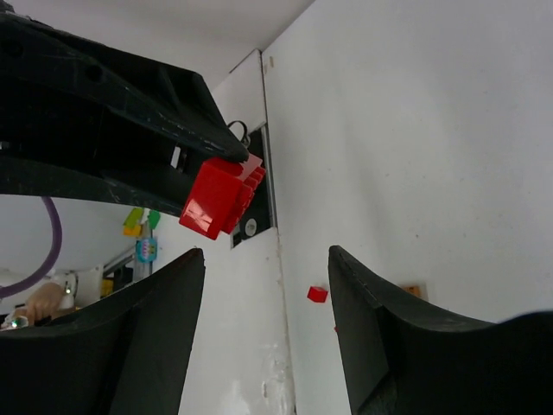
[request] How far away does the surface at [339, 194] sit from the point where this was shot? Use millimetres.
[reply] 466 millimetres.
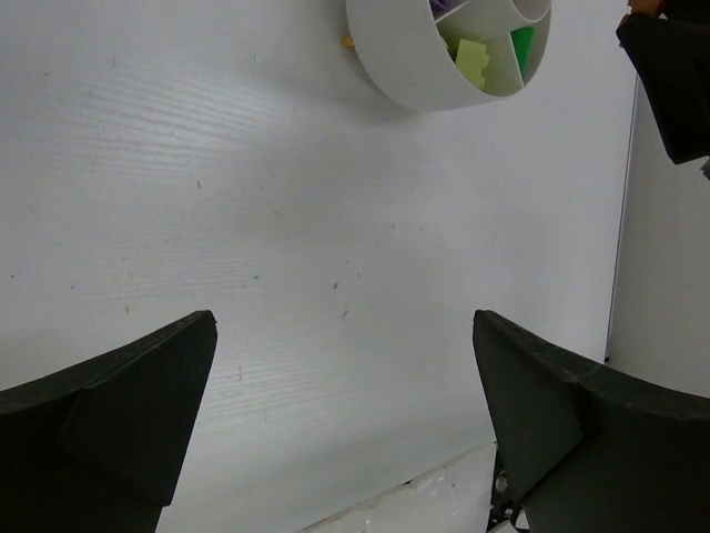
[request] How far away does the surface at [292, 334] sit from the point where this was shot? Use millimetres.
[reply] 335 millimetres.
